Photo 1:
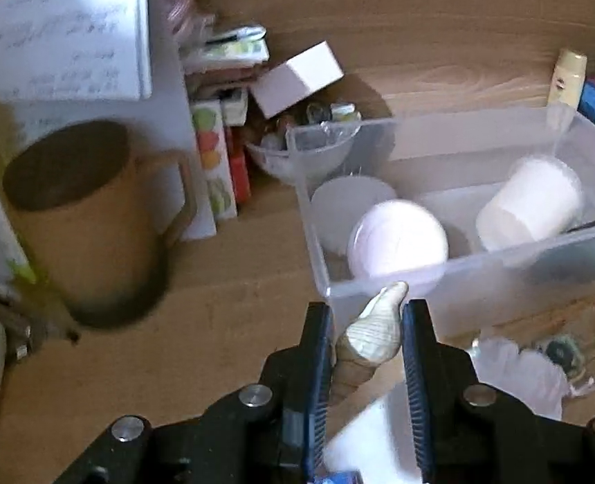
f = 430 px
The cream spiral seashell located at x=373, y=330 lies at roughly 12 centimetres from the camera.
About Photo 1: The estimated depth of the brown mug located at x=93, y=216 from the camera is 22 centimetres.
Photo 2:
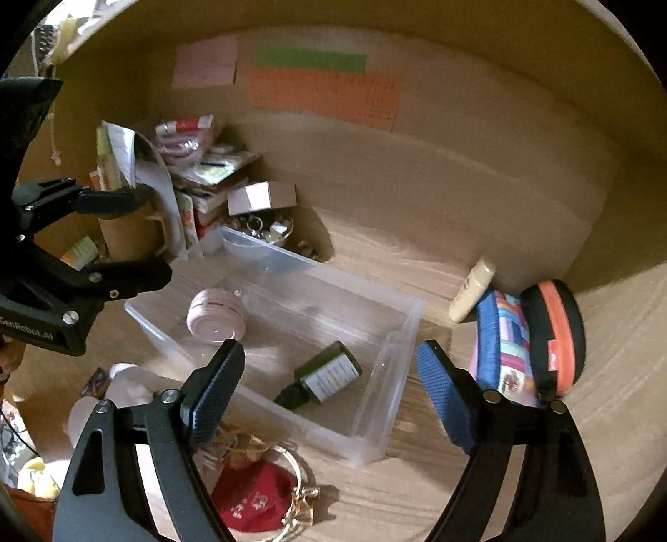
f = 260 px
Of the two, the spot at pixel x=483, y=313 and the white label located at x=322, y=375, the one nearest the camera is the white label located at x=322, y=375.
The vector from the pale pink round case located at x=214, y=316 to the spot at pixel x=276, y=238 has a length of 14 centimetres.
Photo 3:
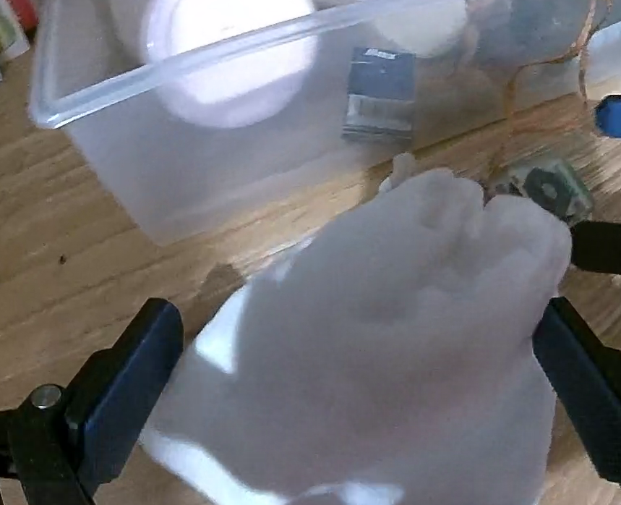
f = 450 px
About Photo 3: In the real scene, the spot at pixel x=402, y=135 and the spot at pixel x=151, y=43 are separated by 9 centimetres, point to point.
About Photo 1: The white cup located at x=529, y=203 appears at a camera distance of 25 centimetres.
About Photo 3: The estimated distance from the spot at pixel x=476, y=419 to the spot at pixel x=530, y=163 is 9 centimetres.
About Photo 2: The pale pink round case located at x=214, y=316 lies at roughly 22 centimetres from the camera.
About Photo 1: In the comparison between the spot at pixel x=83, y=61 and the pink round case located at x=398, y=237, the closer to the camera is the spot at pixel x=83, y=61.
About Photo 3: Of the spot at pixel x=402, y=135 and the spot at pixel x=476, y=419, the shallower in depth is the spot at pixel x=476, y=419.
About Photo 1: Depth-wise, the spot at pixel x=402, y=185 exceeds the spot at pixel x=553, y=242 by 16 centimetres.
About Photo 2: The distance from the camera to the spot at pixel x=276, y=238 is 33 centimetres.
